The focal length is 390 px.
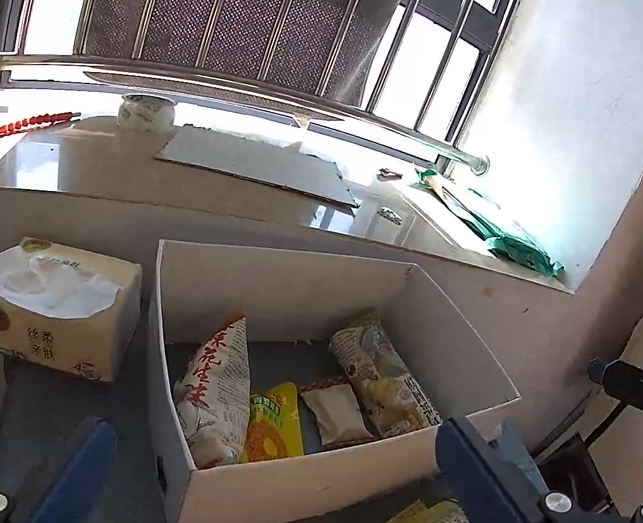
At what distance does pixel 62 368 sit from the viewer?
26.9 centimetres

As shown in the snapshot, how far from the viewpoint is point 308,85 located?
0.77 meters

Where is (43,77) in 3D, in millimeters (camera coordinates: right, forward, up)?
(-605, 644, 446)

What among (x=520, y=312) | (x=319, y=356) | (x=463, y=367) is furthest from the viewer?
(x=520, y=312)

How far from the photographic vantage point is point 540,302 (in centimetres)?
65.0

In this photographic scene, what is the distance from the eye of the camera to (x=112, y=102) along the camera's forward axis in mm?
652

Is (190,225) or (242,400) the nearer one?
(242,400)

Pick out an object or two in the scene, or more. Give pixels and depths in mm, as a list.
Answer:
- patterned packet [384, 376]: 376 mm
- white cardboard box [287, 491]: 200 mm
- tissue box [57, 313]: 230 mm
- yellow packet [272, 425]: 299 mm
- small beige packet [339, 413]: 349 mm

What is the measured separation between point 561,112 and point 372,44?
18.00 inches

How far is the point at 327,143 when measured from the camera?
849 millimetres

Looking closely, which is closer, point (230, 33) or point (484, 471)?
point (484, 471)

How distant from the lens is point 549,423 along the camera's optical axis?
3.602 ft

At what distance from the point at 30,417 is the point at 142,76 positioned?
0.65 m

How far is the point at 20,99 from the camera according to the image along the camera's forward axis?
21.48 inches

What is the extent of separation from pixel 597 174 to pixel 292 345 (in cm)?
71.5

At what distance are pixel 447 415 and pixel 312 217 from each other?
0.879 feet

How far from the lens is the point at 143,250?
370 mm

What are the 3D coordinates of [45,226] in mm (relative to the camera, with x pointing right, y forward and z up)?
(-273, 319, 43)
